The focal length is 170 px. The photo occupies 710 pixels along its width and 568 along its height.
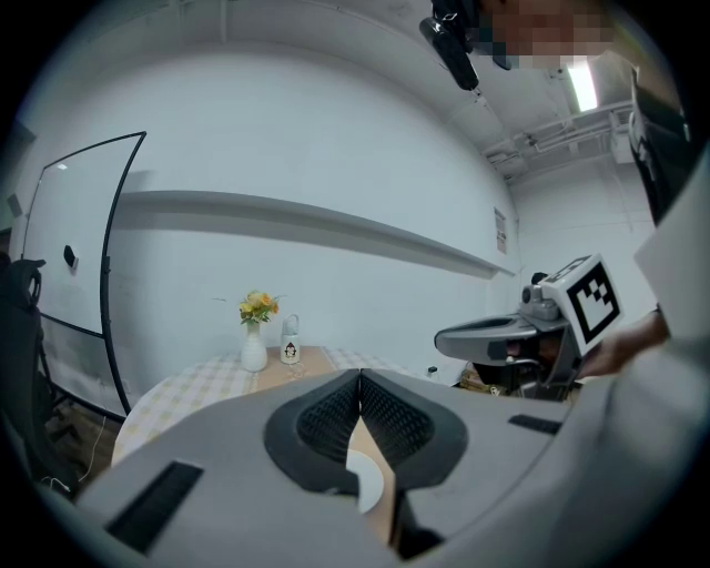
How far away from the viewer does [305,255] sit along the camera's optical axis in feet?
2.97

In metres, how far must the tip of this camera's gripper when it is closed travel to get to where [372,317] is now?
0.96

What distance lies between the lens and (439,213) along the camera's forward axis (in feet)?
3.76

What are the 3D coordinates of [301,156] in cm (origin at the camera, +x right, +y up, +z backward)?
(-32.3, 75.1, -80.6)

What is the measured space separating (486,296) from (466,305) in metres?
0.47

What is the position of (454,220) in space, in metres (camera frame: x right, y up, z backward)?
(0.805, 0.538, -1.211)

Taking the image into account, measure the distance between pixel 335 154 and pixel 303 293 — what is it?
86.0 cm

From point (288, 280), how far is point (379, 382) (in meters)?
0.88

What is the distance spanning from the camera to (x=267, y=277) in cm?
83.0

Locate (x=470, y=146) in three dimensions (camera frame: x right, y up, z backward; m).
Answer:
(1.368, 1.660, -1.414)

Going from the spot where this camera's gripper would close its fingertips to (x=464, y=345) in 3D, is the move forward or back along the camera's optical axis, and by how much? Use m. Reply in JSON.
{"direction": "forward", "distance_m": 0.035}

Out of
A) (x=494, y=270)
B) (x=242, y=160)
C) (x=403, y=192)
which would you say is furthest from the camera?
(x=494, y=270)

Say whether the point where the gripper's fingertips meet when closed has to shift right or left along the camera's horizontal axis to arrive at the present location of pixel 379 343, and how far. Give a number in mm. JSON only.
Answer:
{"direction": "right", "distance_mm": 149}

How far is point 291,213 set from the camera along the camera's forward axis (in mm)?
864

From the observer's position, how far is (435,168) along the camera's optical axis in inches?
45.35

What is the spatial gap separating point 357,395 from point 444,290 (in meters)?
1.45

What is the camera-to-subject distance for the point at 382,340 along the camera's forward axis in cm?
108.7

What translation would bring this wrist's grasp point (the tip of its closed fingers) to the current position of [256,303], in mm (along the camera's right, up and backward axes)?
(-380, -14, -457)

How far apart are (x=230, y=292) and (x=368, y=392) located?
0.94 metres

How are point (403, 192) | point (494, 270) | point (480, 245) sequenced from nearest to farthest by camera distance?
1. point (403, 192)
2. point (480, 245)
3. point (494, 270)

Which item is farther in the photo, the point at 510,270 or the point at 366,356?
the point at 510,270

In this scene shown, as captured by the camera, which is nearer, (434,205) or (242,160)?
(242,160)

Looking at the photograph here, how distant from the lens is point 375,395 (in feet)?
0.28

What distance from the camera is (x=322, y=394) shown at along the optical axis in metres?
0.07

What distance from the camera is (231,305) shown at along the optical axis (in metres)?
0.75

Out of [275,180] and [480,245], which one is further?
[480,245]

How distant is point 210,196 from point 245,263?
412 mm
